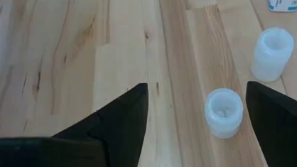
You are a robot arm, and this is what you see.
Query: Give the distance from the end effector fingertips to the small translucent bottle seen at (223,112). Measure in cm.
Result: 8.9 centimeters
